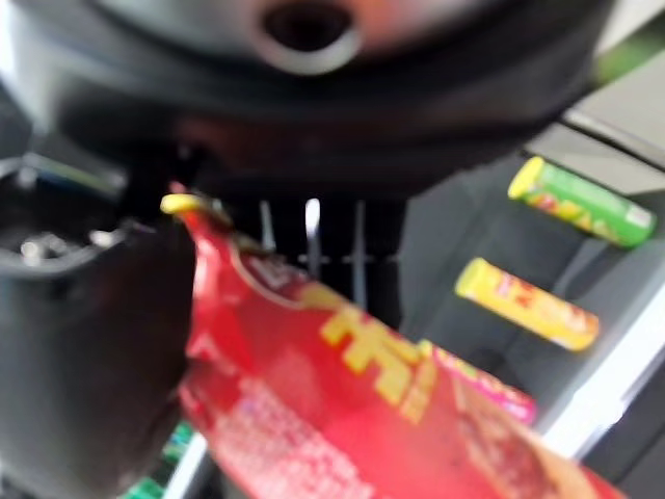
* **closer one (the surface at (326, 183), the surface at (517, 236)):** The surface at (326, 183)
* **depth of the surface at (398, 286):** 11.3 centimeters
* **nearer the camera, the surface at (384, 173) or the surface at (525, 416):** The surface at (384, 173)
* **range to the surface at (517, 295):** 41.8 centimeters
